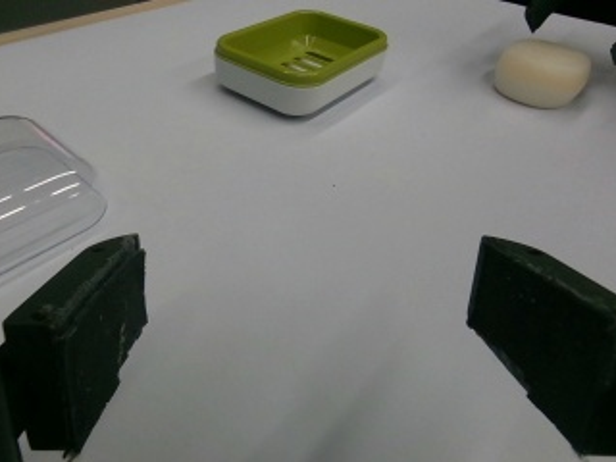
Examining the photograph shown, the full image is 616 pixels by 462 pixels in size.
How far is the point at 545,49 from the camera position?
14.08 inches

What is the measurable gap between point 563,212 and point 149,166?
25.6 centimetres

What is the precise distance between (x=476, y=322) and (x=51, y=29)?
0.450 meters

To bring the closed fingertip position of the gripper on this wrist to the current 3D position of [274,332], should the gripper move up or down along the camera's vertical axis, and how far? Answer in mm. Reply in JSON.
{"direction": "down", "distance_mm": 38}

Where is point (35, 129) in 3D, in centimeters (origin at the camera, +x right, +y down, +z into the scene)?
(-17.5, -6.5, 25.1)

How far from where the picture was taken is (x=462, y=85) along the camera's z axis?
1.264 feet

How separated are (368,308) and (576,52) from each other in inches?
12.24

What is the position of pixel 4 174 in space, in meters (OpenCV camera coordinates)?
(-0.173, -0.032, 0.221)

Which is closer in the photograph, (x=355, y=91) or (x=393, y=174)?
(x=393, y=174)

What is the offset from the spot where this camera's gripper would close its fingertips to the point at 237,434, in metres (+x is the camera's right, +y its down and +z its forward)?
(-0.026, 0.068, 0.038)

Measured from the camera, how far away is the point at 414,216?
9.75 inches

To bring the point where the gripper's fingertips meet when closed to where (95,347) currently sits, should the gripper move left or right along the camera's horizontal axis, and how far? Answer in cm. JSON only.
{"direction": "left", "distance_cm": 3.8}

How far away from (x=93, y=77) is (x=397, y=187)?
255 mm

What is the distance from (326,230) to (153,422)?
127 mm

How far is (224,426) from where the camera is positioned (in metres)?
0.152

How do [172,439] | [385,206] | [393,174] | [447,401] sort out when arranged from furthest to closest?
[393,174] → [385,206] → [447,401] → [172,439]

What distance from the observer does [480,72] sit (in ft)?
1.359

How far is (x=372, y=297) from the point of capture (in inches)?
7.96

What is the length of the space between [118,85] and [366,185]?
0.212 meters

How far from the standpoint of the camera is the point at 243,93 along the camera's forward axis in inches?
12.22

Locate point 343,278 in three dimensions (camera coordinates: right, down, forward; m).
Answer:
(0.017, 0.023, 0.208)

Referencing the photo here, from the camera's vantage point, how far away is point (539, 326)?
0.274 ft

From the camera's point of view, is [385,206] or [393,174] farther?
[393,174]

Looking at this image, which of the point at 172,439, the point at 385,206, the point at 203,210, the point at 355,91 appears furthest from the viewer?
the point at 355,91

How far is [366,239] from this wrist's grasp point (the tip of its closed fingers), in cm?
12.0

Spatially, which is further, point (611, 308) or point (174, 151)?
point (174, 151)

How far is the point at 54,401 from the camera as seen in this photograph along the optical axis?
0.205 feet
